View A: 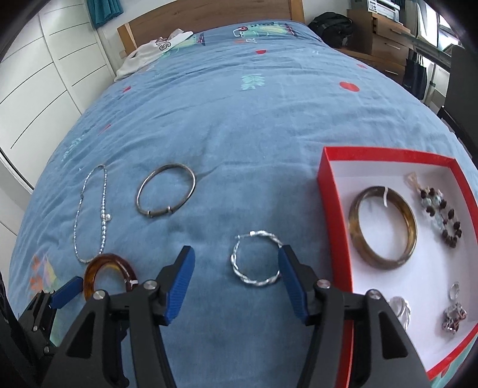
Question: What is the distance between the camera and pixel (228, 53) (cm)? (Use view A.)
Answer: about 52.1 cm

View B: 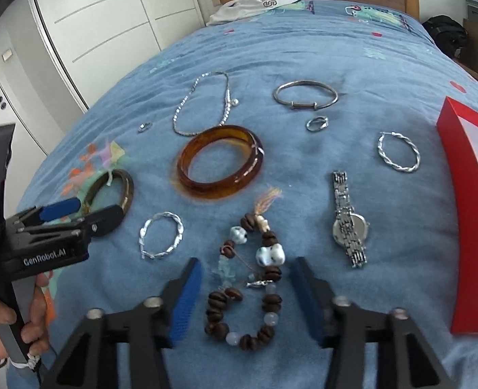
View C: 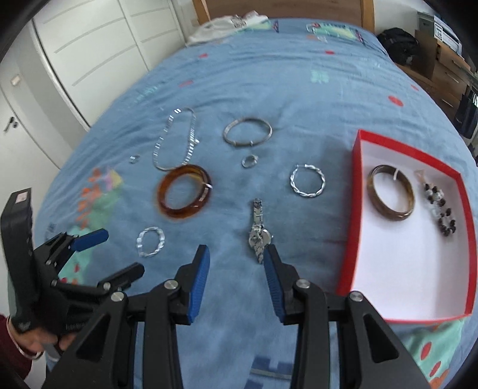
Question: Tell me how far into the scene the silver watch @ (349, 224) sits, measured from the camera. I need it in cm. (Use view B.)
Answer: about 10.9 cm

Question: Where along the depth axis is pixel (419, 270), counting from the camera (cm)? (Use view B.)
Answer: about 7.9 cm

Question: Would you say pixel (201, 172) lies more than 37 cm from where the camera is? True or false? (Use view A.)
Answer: false

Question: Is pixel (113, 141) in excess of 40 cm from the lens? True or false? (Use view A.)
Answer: false

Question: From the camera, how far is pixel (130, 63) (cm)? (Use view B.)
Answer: about 96.3 cm

